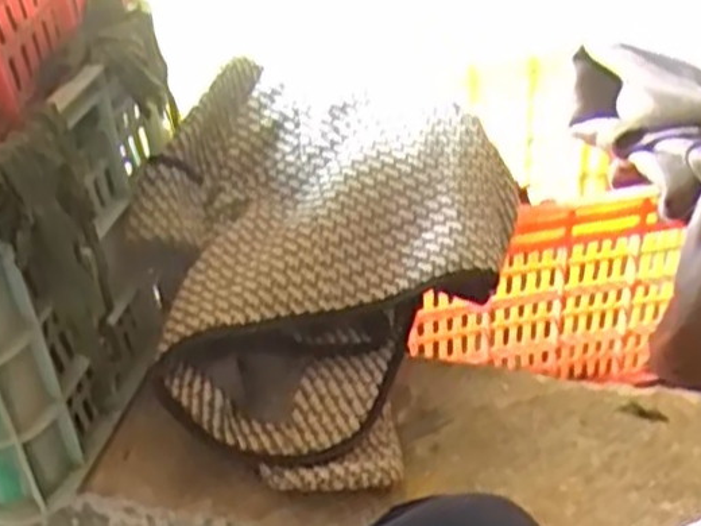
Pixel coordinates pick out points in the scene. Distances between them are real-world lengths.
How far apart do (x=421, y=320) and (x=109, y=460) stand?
0.32 m

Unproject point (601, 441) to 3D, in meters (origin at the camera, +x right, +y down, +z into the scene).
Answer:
(0.193, 0.137, 0.728)

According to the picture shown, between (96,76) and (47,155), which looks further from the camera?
(96,76)

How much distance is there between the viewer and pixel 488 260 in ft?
2.25

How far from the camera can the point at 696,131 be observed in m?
0.84

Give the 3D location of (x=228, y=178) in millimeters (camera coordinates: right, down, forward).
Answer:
(-97, -67, 768)

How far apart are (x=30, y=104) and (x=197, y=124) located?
15.5 cm

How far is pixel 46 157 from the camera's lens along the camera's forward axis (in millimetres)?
603

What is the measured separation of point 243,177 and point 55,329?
0.19m

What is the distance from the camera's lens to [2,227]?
0.58 m

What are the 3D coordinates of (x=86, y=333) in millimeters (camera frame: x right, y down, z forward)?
(-187, 50, 691)

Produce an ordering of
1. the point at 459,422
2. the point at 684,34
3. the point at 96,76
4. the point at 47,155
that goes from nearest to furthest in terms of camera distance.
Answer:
1. the point at 47,155
2. the point at 96,76
3. the point at 459,422
4. the point at 684,34

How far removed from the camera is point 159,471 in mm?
720

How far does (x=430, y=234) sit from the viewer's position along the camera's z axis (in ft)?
2.30

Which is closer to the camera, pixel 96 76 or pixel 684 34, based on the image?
pixel 96 76

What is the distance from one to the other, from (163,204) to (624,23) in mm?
842

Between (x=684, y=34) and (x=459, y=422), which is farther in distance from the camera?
(x=684, y=34)

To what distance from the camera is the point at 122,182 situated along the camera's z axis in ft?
2.45

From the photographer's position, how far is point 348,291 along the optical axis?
677 mm

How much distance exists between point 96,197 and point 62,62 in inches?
3.93

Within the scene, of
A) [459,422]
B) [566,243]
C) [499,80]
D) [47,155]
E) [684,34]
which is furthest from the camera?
[684,34]

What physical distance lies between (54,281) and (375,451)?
0.25 m

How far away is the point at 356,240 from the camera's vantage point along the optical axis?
2.277ft
